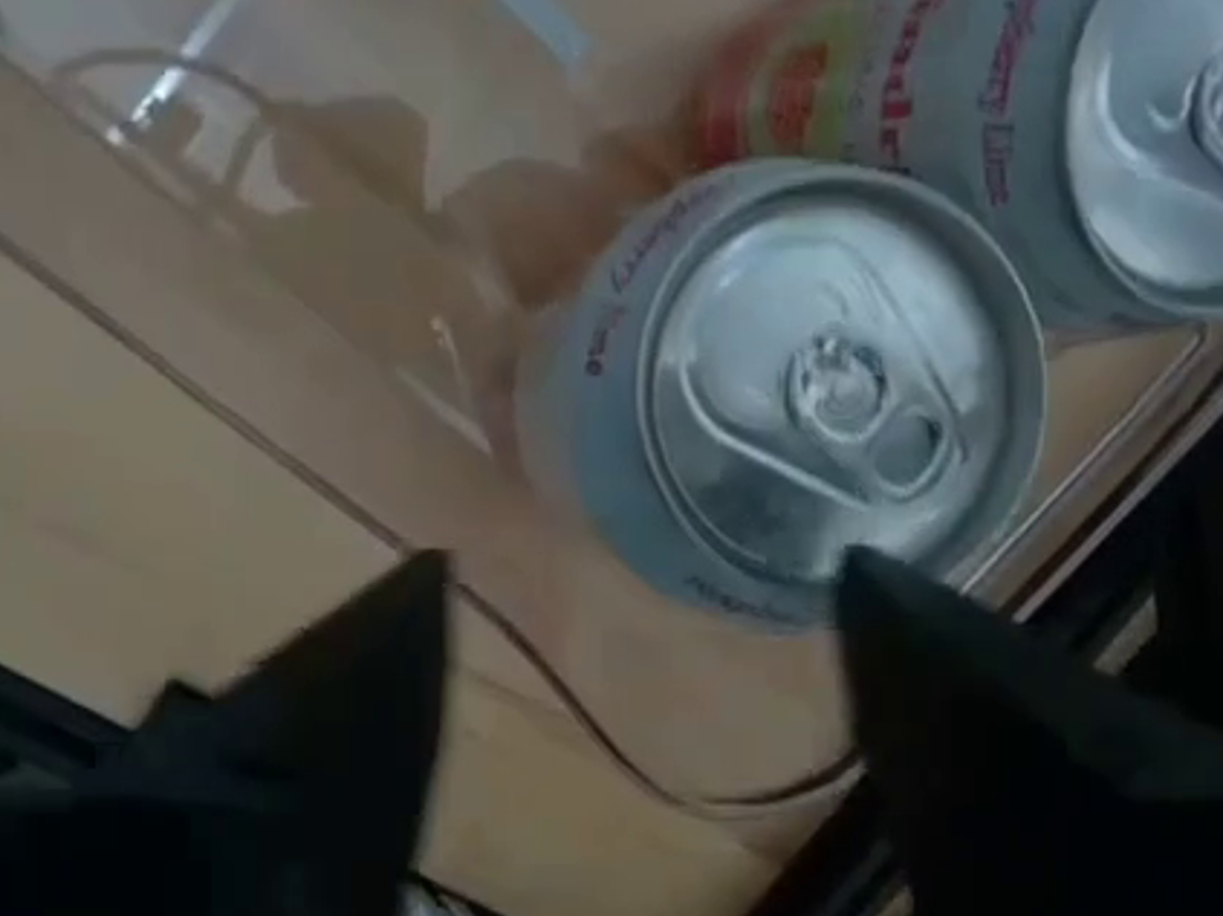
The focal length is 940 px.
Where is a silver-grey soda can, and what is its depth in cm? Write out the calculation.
Position in the image: (782, 371)
Edge pixels: (634, 569), (967, 215)
Size in the image = sqrt((967 - 634)**2 + (569 - 215)**2) = 486 px
Physical size ~ 6.1 cm
Distance = focal length * physical size / size in the image = 940 * 6.1 / 486 = 11.8 cm
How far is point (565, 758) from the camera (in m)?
0.272
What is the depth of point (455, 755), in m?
0.265
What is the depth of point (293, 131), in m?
0.216
